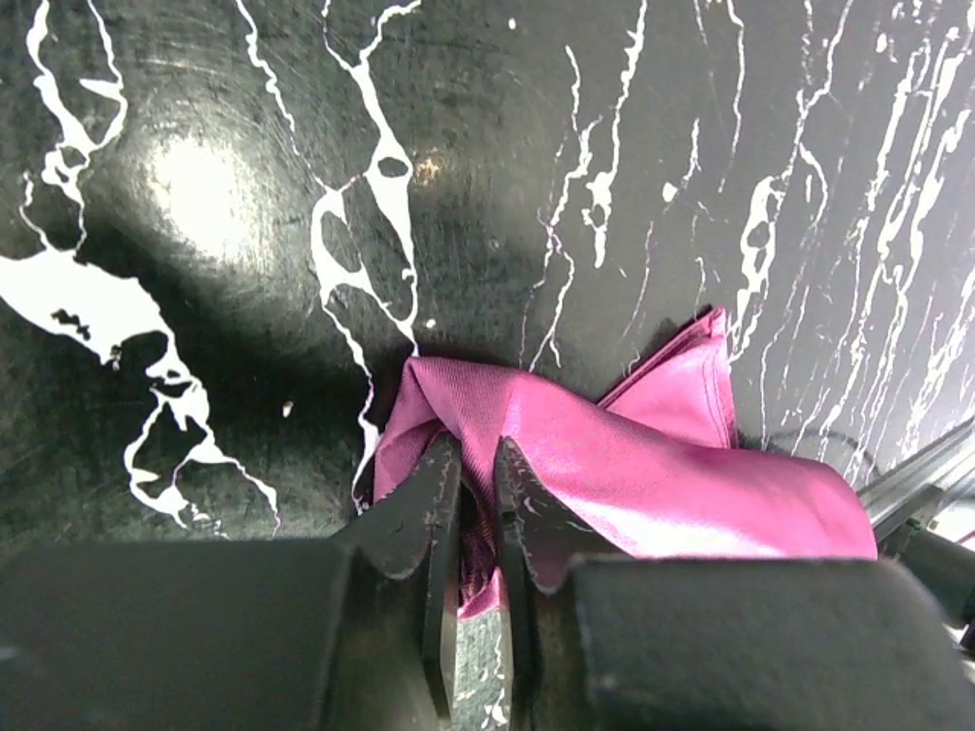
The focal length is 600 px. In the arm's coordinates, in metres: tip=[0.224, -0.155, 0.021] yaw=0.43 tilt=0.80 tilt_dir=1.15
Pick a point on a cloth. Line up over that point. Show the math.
Cloth: at (645, 460)
Where the gripper would land: (448, 426)
Offset right in the picture: about 0.058 m
Offset up in the picture: about -0.020 m
Picture right, in the arm's axes = (cos(yaw), sin(yaw)) = (cos(0.43), sin(0.43)) = (0.909, 0.417)
Picture up, in the arm's axes = (-sin(yaw), cos(yaw)) = (-0.417, 0.909)
Move = offset right * picture right + offset up * picture up = 0.058 * (0.909, 0.417) + (-0.020) * (-0.417, 0.909) = (0.061, 0.006) m
Goal = tip + move = (0.224, -0.155) + (0.061, 0.006) = (0.285, -0.149) m
Length of the move = sqrt(0.061^2 + 0.006^2) = 0.061 m
Lined up already (within 0.02 m)? 0.061 >= 0.02, so no
